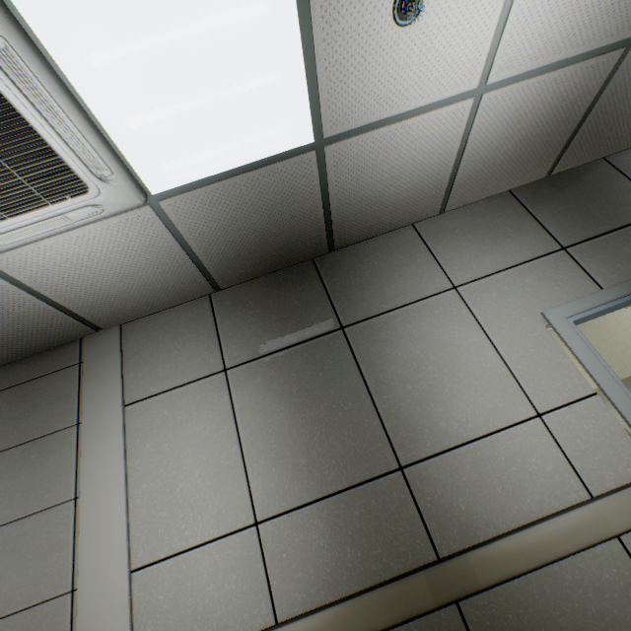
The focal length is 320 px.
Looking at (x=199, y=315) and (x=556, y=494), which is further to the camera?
(x=199, y=315)

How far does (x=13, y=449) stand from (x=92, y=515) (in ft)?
2.81

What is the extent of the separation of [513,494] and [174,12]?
2765mm

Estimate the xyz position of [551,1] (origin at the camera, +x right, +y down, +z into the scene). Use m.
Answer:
(1.17, -1.56, 1.56)

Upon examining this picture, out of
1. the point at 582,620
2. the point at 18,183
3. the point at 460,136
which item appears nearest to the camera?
the point at 18,183

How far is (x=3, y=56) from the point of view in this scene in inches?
42.9

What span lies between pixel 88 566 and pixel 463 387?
2.52m

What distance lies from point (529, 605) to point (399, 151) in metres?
2.60

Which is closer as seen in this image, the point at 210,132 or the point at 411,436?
the point at 210,132

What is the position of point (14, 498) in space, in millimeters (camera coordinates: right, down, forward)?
(-1993, 1210, 2088)

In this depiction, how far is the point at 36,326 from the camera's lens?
230 cm

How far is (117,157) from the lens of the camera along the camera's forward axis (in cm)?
152

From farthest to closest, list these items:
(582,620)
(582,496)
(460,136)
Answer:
(460,136)
(582,496)
(582,620)

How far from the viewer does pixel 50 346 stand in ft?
8.32

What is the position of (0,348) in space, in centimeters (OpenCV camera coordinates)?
(-237, 25, 237)

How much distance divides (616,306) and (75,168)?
134 inches

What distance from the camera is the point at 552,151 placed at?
250cm

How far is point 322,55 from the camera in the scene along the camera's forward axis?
1442mm

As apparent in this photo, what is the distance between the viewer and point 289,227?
7.47ft

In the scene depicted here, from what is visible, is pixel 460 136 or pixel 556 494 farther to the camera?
pixel 460 136

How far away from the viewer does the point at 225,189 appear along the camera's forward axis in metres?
1.86

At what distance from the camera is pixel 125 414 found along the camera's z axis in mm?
2264

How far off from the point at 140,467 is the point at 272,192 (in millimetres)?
1991
